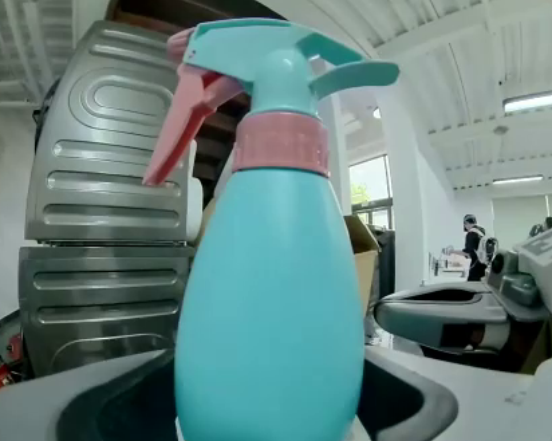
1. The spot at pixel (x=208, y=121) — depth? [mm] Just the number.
1610
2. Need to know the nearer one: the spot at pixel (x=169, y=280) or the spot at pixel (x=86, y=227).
spot at pixel (x=86, y=227)
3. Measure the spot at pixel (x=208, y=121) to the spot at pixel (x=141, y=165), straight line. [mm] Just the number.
1284
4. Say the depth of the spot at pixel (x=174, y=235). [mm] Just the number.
572
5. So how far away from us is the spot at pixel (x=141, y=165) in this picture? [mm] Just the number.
531
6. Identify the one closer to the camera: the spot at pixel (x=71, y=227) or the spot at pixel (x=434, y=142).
spot at pixel (x=71, y=227)
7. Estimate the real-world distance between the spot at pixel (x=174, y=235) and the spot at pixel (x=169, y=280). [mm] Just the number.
141
